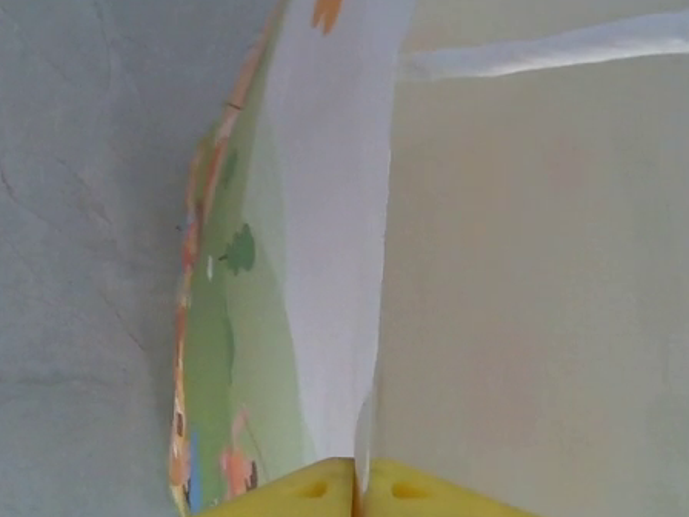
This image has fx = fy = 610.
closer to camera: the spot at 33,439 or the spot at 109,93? The spot at 33,439.
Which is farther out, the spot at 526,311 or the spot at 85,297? The spot at 85,297.
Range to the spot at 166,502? About 31.3 centimetres.
